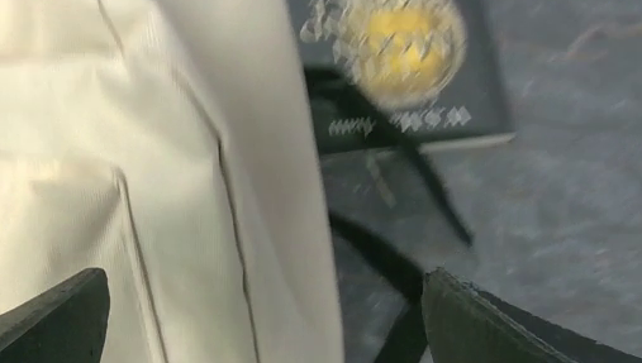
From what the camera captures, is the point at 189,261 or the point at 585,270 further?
the point at 585,270

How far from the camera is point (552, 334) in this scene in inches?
3.93

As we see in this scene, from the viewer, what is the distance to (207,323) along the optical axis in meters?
0.18

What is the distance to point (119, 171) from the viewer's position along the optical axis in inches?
6.27

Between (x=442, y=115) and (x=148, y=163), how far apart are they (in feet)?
0.90

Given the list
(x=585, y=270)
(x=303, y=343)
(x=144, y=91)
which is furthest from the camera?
(x=585, y=270)

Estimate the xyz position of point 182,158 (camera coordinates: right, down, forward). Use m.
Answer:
(-0.040, -0.006, 0.154)

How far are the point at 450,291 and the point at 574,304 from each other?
0.954 ft

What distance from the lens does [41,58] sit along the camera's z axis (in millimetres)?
177

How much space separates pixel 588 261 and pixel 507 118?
4.42 inches

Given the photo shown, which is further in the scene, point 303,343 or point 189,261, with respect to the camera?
point 303,343

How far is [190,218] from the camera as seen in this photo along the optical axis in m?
0.16

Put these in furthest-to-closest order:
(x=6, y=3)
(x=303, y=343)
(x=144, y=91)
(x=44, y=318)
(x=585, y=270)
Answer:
(x=585, y=270), (x=303, y=343), (x=6, y=3), (x=144, y=91), (x=44, y=318)

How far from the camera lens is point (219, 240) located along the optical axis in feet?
0.53

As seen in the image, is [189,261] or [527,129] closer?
[189,261]

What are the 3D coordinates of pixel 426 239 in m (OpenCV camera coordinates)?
(0.071, 0.041, 0.384)

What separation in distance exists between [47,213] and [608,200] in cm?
37.1

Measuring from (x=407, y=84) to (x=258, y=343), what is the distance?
0.842 ft

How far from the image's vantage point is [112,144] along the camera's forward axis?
0.16 meters

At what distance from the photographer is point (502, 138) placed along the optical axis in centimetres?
39.9

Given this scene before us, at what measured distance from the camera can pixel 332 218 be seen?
1.259 feet

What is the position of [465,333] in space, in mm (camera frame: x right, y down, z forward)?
(31, 33, 119)

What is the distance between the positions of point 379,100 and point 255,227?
0.24 meters
